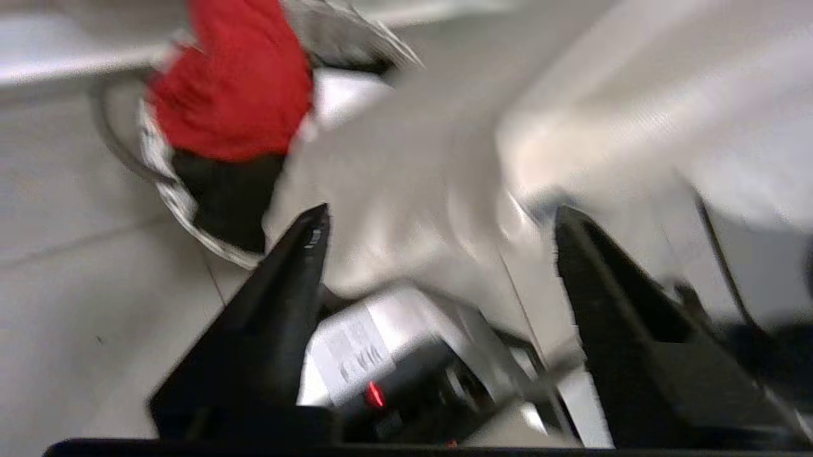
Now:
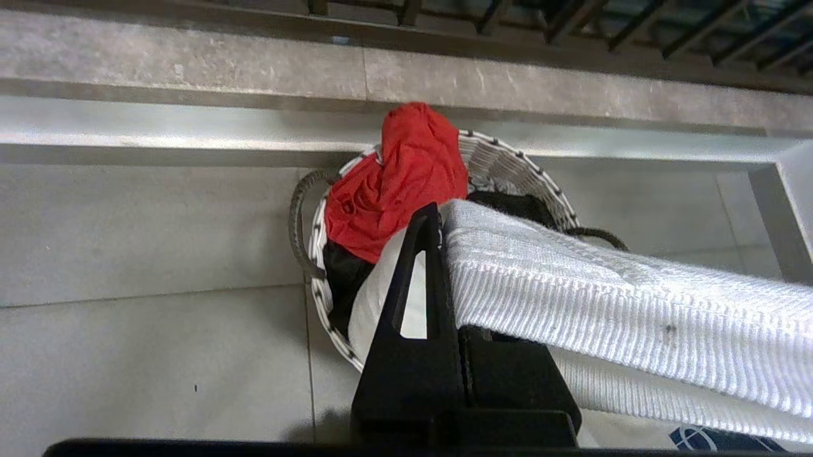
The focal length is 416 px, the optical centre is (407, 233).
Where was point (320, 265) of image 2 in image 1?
[168, 174]
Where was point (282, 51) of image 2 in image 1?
out of view
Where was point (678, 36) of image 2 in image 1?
out of view
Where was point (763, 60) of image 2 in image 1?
out of view
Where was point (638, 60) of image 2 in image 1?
out of view
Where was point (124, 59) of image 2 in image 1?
out of view
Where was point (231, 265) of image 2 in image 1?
[92, 210]
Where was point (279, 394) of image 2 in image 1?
[193, 320]
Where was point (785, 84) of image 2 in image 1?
out of view
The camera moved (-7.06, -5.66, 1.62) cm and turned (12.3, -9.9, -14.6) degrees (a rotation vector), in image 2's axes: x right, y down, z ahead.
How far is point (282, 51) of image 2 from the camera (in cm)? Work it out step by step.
Match in image 1: out of view, so can't triangulate
Depth ≈ 60.0 cm
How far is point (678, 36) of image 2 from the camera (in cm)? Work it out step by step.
Match in image 1: out of view, so can't triangulate
Depth ≈ 73.0 cm
